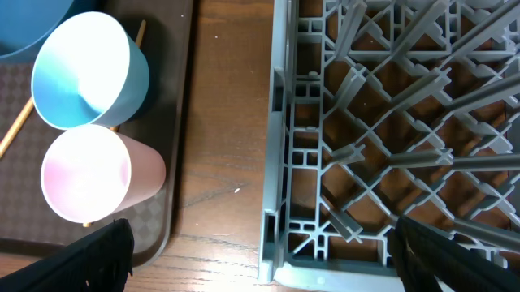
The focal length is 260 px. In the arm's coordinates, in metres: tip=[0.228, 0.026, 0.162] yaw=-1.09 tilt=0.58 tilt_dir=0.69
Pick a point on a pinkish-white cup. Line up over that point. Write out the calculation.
Pinkish-white cup: pixel (103, 170)
Spot straight below the gripper: (273, 216)
Offset right in the picture ≈ -0.169 m
Offset up in the picture ≈ 0.031 m
Picture right, in the arm's axes = (cos(yaw), sin(yaw)) = (cos(-1.09), sin(-1.09)) = (0.462, -0.887)
Picture up, in the arm's axes = (-sin(yaw), cos(yaw)) = (0.887, 0.462)
Move = offset right * picture right + offset up * picture up = -0.169 * (0.462, -0.887) + 0.031 * (0.887, 0.462) = (-0.051, 0.164) m
Goal = tip + move = (0.228, 0.026) + (-0.051, 0.164) = (0.177, 0.190) m
Length of the move = sqrt((-0.051)^2 + 0.164^2) = 0.172 m
Lined up before moving (within 0.02 m)? 0.172 >= 0.02, so no
